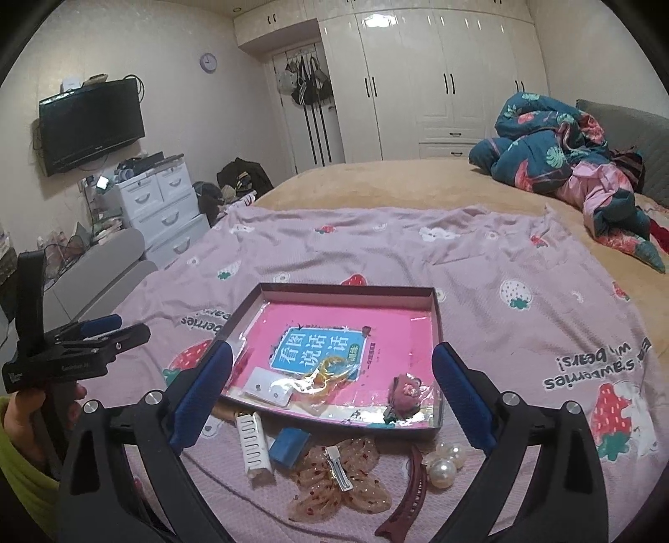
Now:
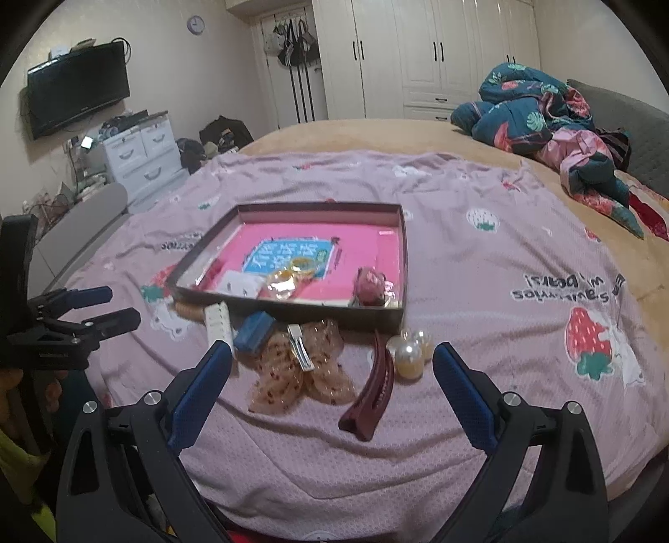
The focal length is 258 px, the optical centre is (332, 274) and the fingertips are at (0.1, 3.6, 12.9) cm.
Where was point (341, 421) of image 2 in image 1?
[377, 531]
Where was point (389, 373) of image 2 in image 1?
[423, 483]
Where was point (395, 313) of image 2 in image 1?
[431, 431]
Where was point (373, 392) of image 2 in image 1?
[407, 507]
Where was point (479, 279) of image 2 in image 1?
[513, 371]
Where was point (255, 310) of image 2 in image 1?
[290, 424]
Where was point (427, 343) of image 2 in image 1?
[460, 457]
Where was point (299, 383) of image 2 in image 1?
[338, 499]
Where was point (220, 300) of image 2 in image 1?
[252, 410]
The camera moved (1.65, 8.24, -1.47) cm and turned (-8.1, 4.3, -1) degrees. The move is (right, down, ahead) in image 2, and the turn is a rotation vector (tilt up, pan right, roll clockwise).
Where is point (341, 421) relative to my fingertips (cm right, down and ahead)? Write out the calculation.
In image 1: (377, 531)
Lens distortion: too large to triangulate
Depth by eye ~ 17.2 cm
Right of the camera ~ 0.7 cm
Down from the camera ~ 11.2 cm
From the fingertips = (right, down, depth) - fingertips = (0.7, 11.2, 17.2) - (0.1, 3.6, 12.9) = (0.6, 7.6, 4.3) cm
Between the fingers? no
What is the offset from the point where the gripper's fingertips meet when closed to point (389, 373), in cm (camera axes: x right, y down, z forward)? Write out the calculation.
In image 1: (423, 483)
Lens distortion: too large to triangulate
Depth by eye ~ 20.1 cm
Right of the camera ~ 4.8 cm
Down from the camera ~ 8.3 cm
From the fingertips = (right, down, depth) - fingertips = (4.8, 8.3, 20.1) - (0.1, 3.6, 12.9) = (4.7, 4.7, 7.2) cm
Between the fingers? no
